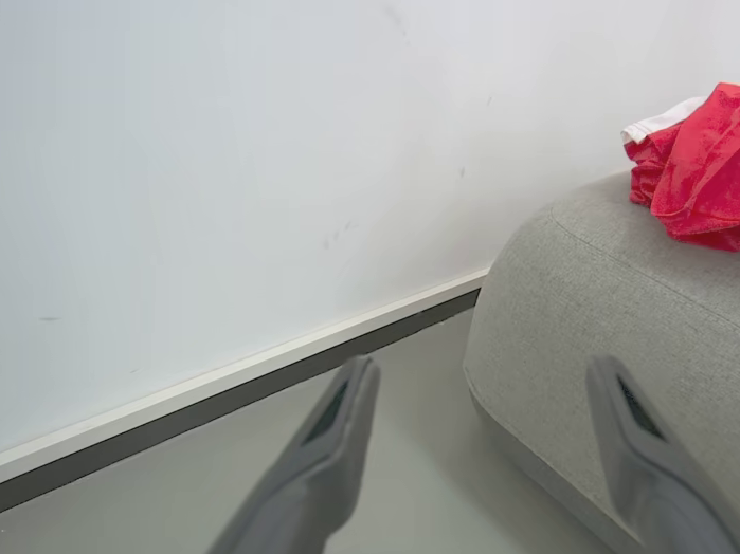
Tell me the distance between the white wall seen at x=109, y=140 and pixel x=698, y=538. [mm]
481 mm
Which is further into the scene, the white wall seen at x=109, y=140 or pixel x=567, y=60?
Pixel x=567, y=60
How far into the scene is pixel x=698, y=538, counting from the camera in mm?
57 mm
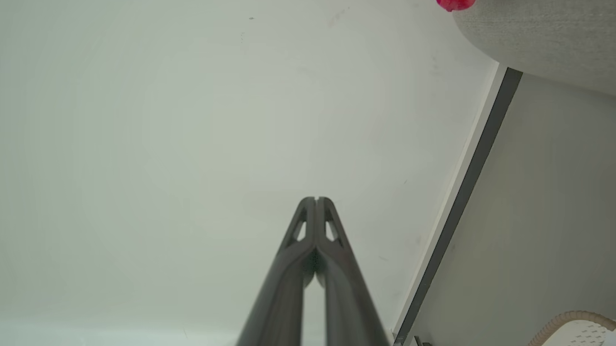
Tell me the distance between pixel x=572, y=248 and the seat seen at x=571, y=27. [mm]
455 mm
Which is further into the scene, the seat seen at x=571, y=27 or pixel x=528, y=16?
Pixel x=528, y=16
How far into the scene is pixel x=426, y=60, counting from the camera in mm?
573 mm
